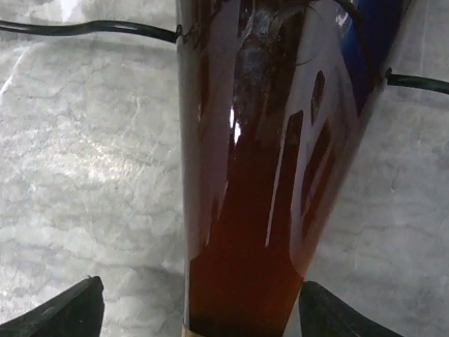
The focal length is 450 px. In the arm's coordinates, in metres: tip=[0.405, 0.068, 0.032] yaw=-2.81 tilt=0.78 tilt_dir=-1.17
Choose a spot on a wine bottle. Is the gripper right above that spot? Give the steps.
Wine bottle: at (286, 47)
Spot straight below the gripper: (198, 289)
Gap right in the picture ≈ 0.024 m
Gap up in the picture ≈ 0.065 m
Picture right, in the arm's axes = (cos(yaw), sin(yaw)) = (cos(-2.81), sin(-2.81)) = (-0.946, -0.326)
Picture up, in the arm's axes = (-sin(yaw), cos(yaw)) = (0.326, -0.946)
Move = gap right × picture right + gap up × picture up = 0.024 × (-0.946, -0.326) + 0.065 × (0.326, -0.946) = (-0.002, -0.069) m
Goal = tip + move = (0.405, 0.068) + (-0.002, -0.069) = (0.403, -0.001) m
Distance to move = √((-0.002)² + (-0.069)²) = 0.069 m
Lined up (within 0.02 m)? 0.069 ≥ 0.02, so no
